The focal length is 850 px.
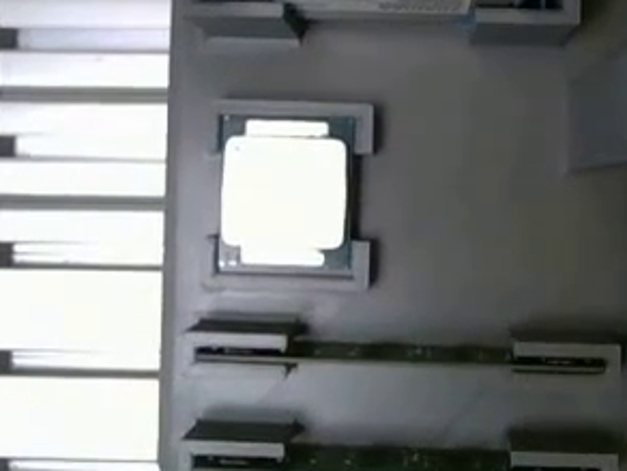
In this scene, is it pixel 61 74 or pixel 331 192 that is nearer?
pixel 331 192

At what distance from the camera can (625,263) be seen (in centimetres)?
28.9

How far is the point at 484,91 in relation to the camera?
0.29 m

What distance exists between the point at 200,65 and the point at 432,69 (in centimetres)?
8.3

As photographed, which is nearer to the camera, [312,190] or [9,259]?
[312,190]

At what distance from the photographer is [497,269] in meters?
0.29

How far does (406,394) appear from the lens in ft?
0.99

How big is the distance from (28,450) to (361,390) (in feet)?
0.42

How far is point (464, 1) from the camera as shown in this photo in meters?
0.25

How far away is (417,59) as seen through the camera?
11.63 inches

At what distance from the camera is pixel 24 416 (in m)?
0.33

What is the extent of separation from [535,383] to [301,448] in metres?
0.09

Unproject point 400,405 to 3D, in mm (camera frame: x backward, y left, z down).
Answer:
(-303, -31, 60)

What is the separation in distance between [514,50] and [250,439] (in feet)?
0.53

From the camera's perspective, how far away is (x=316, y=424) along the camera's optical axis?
1.011ft

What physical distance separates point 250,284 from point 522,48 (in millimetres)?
127

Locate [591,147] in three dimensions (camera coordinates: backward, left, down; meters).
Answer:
(-0.243, -0.083, -0.026)

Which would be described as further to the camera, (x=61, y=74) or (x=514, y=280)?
(x=61, y=74)

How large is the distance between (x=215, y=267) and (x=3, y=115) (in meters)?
0.10

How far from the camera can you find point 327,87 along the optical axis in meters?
0.30

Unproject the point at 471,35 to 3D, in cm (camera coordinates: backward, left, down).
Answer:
(-27.7, -5.3, -6.7)
